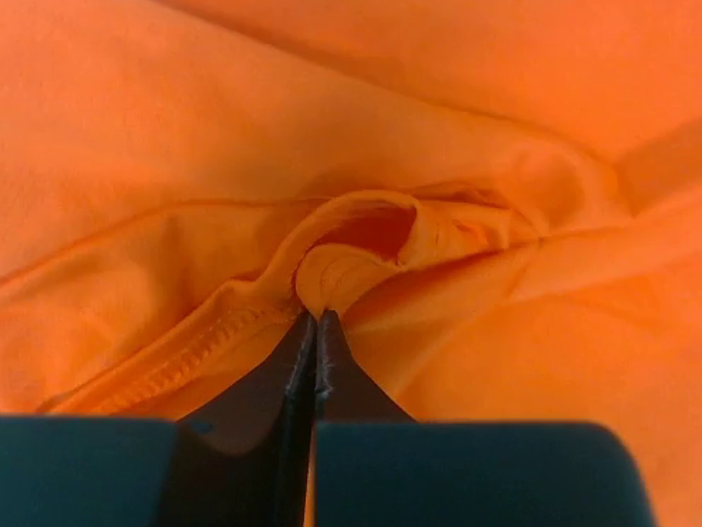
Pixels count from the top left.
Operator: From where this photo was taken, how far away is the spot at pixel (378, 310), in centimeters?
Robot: The camera is 16.5 cm from the spot at pixel (378, 310).
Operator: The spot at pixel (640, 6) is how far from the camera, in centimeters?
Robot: Roughly 15.9 cm from the viewpoint.
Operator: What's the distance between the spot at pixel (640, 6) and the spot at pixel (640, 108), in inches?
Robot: I get 1.1 in.
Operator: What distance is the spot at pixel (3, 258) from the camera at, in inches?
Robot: That's 6.0 in.
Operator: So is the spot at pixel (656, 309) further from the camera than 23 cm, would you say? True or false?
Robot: False
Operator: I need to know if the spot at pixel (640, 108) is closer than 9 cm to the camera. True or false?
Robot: False
